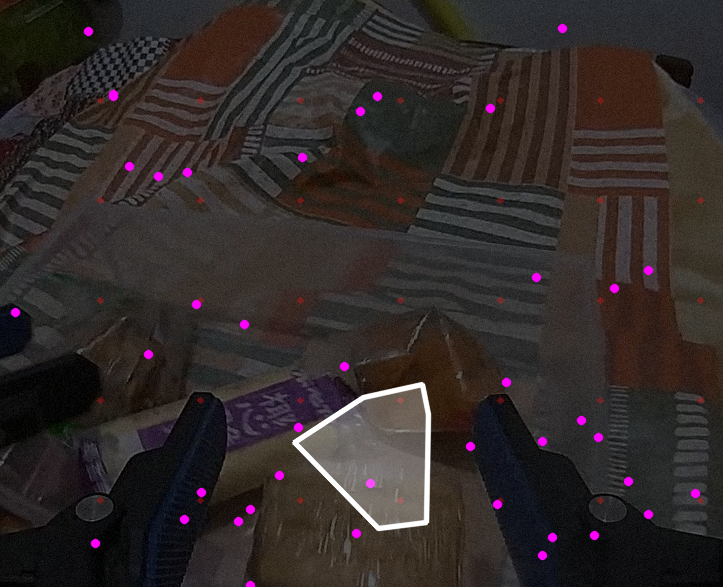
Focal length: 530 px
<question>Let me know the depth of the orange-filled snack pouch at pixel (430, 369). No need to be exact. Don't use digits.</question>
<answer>eight inches</answer>
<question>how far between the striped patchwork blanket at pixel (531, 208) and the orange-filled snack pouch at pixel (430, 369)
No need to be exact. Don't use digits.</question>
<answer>twelve inches</answer>
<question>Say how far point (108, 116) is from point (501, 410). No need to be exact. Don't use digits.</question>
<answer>twenty-six inches</answer>
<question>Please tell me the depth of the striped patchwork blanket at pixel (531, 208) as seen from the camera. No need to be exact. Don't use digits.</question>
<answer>eighteen inches</answer>
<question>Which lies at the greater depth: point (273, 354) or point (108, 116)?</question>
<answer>point (108, 116)</answer>
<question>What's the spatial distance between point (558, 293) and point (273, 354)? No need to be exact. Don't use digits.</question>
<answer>six inches</answer>
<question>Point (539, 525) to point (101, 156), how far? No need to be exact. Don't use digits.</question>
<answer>twenty-four inches</answer>
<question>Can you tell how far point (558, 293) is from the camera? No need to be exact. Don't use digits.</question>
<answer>eight inches</answer>
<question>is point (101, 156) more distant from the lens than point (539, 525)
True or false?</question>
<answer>true</answer>
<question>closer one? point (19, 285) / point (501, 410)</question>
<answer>point (501, 410)</answer>
